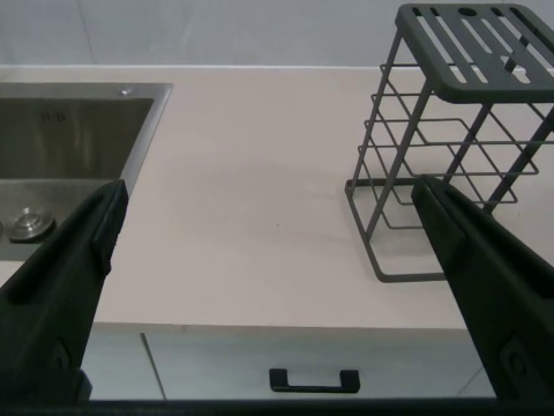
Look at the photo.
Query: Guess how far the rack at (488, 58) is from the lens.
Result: 0.284m
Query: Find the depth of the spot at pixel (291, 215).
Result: 0.431m
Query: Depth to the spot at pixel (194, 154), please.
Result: 0.507m
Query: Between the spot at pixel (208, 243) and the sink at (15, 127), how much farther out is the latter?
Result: 0.234m
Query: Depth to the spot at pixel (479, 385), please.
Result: 0.458m
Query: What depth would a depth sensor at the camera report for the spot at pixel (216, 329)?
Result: 0.323m
